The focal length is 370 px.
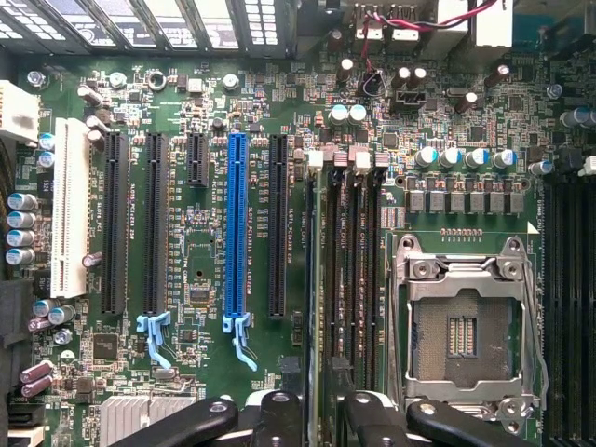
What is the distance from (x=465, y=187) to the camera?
19.2 centimetres

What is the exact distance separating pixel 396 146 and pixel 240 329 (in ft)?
0.398

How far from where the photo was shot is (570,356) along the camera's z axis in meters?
0.188

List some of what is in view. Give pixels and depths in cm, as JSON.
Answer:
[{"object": "ram", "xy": [318, 279], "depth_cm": 18.1}, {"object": "open processor socket", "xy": [463, 326], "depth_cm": 18.8}]

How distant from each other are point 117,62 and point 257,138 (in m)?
0.083

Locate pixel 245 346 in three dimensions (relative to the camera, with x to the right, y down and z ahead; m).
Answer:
(-0.027, 0.061, 0.188)

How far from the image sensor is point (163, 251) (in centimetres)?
18.4

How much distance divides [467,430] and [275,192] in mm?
126

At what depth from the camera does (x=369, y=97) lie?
0.192 m

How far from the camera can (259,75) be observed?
191 mm

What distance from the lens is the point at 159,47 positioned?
18.3 cm

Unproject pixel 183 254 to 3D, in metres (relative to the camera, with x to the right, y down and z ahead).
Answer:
(-0.058, 0.014, 0.189)

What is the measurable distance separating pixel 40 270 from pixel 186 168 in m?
0.090

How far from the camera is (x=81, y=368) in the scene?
186 mm

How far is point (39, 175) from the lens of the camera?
7.29 inches
